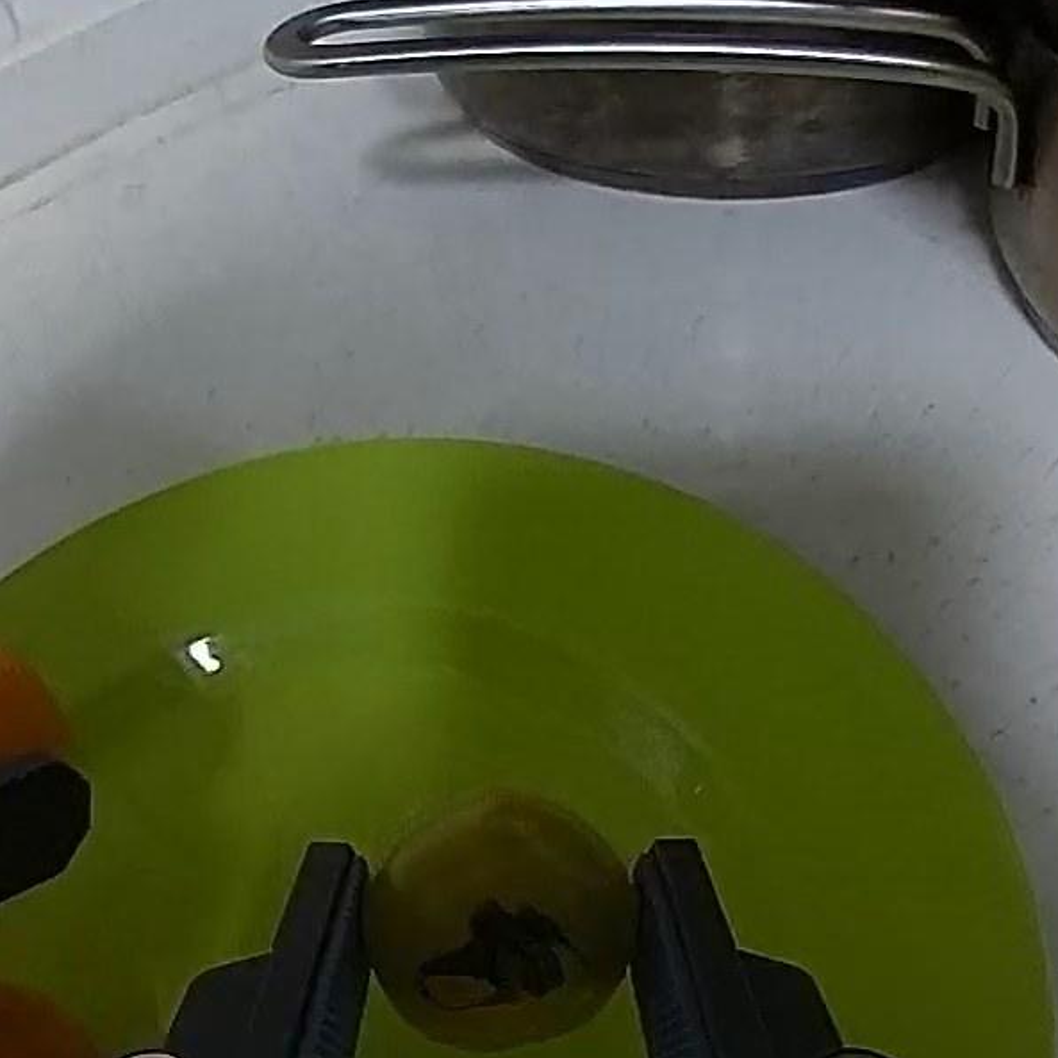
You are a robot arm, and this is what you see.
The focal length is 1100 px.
18 mm wide hole, the green fruit seen at (498,923) pass or not
Options: No | Yes
No
closest to cam between the green fruit seen at (498,923) and the green plate?
Options: the green fruit | the green plate
the green fruit
